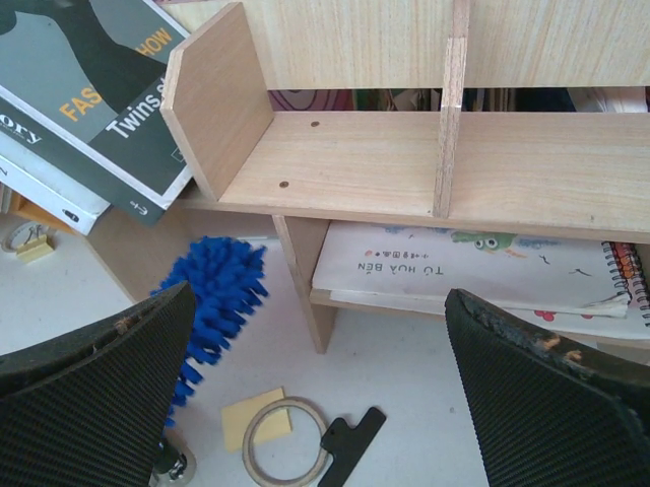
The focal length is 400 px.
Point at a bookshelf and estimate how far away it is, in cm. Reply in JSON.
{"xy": [551, 175], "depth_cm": 30.4}
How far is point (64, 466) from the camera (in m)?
0.077
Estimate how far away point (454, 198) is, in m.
0.302
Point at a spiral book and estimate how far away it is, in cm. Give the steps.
Pixel: (400, 268)
Opposite edges: (319, 262), (621, 283)
Apparent size = √((621 - 319)² + (283 - 262)²) = 303 px
Real size ≈ 27.8 cm
Depth = focal length × real size / apparent size = 400 × 27.8 / 303 = 36.7 cm
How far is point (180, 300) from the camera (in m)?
0.134
